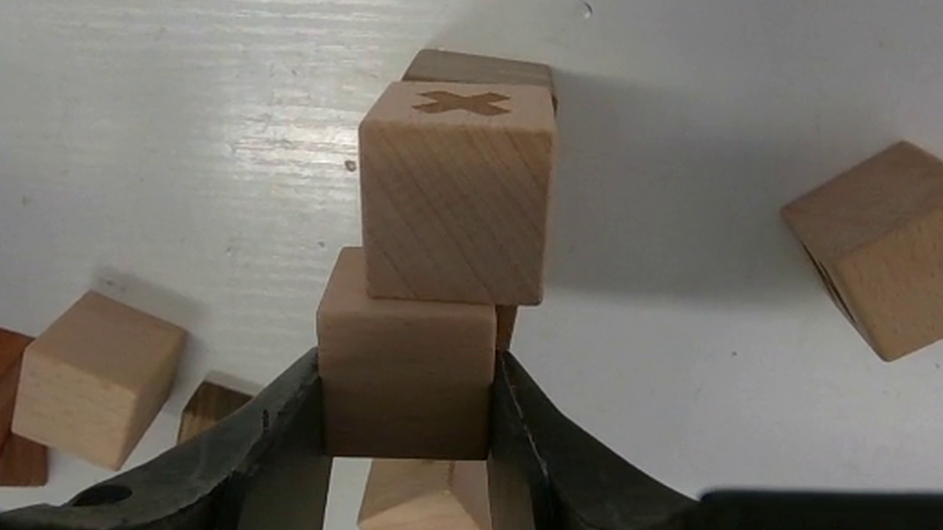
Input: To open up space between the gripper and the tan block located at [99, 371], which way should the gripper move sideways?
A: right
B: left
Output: A
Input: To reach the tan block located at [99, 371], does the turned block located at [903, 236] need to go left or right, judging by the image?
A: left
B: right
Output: A
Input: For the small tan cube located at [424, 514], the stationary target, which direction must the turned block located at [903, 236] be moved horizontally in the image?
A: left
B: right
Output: A
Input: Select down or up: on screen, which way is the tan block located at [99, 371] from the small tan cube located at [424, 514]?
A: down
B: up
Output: B
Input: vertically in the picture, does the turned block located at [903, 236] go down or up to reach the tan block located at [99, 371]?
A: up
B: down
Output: B
